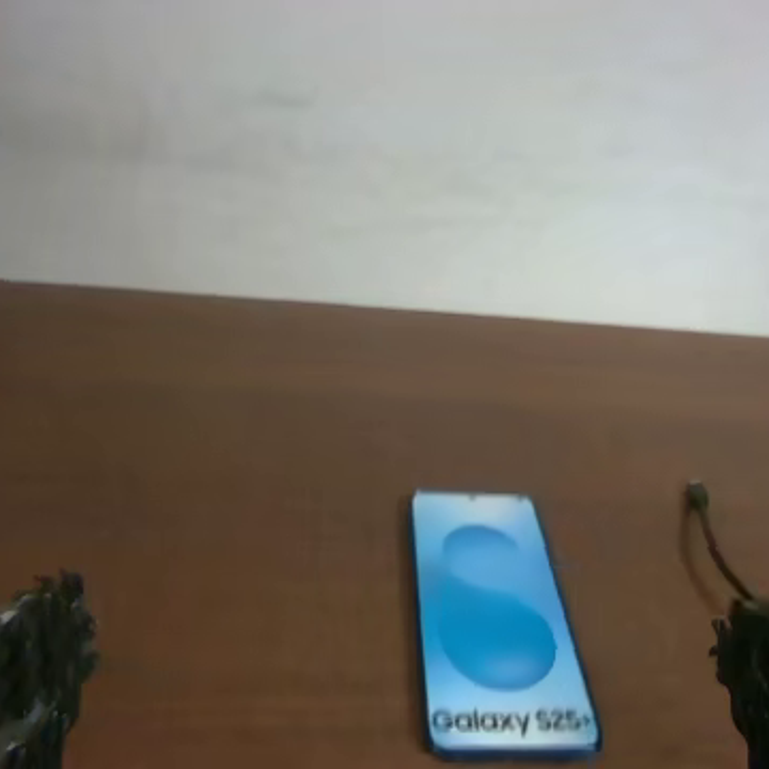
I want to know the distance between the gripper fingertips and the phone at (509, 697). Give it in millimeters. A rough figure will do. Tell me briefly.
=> Around 233 mm, I'd say.
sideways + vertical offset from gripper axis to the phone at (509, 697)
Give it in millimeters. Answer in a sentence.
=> Go 41 mm right and 182 mm down.
